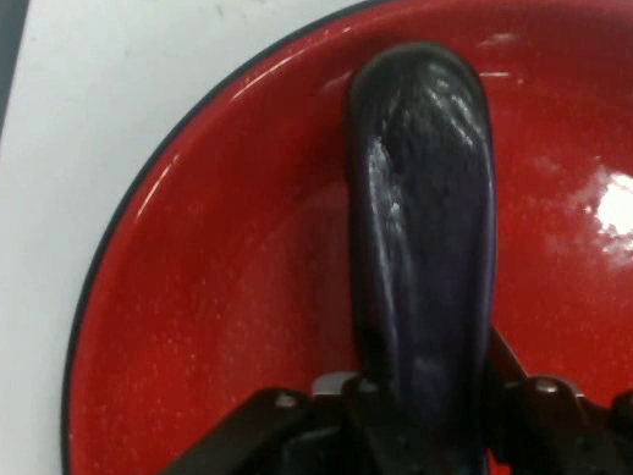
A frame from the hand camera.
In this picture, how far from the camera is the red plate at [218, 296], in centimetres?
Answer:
Approximately 22.7 centimetres
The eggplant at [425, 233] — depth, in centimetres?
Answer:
Approximately 16.2 centimetres
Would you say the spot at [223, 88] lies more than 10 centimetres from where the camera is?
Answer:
Yes
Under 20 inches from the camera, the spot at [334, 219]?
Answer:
Yes
